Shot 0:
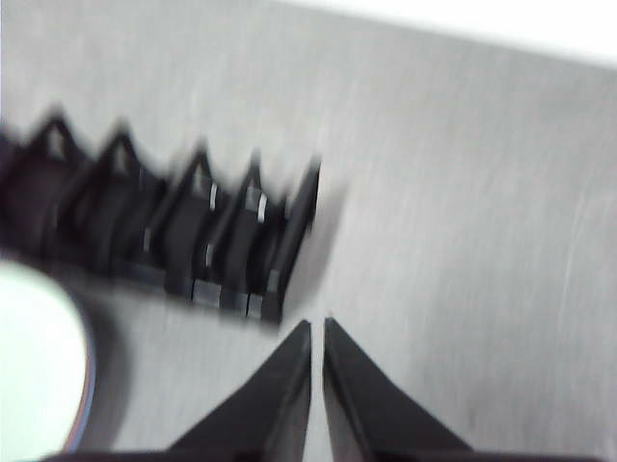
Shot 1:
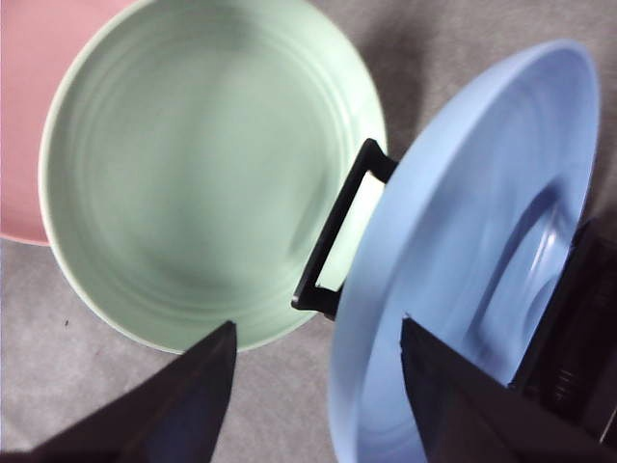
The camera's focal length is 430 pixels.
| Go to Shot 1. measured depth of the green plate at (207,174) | 25.2 centimetres |
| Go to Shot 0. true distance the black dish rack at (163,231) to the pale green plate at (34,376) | 14.0 centimetres |
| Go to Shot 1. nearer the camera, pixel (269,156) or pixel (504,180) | pixel (504,180) |
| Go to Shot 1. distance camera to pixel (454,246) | 19.3 centimetres |
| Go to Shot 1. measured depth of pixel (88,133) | 19.7 centimetres |
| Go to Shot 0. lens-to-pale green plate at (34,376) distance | 31.7 centimetres |
